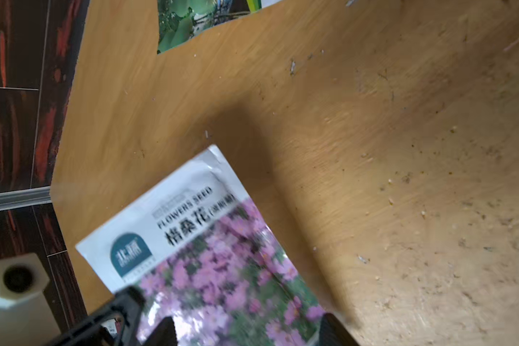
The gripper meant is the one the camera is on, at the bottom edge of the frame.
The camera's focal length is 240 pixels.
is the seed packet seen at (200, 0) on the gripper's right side No.
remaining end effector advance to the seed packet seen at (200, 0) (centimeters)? Roughly 21.5 cm ahead of the tips.
